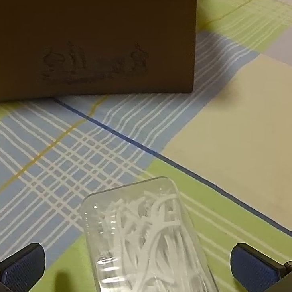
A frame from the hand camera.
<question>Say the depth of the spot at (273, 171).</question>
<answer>Depth: 19.5 centimeters.</answer>
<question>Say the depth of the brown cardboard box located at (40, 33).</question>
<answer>Depth: 20.9 centimeters.</answer>
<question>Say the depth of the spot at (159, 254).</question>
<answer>Depth: 14.0 centimeters.</answer>
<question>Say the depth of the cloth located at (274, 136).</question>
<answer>Depth: 21.5 centimeters.</answer>
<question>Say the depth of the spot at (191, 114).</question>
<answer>Depth: 23.4 centimeters.</answer>
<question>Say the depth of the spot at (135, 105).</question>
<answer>Depth: 24.5 centimeters.</answer>
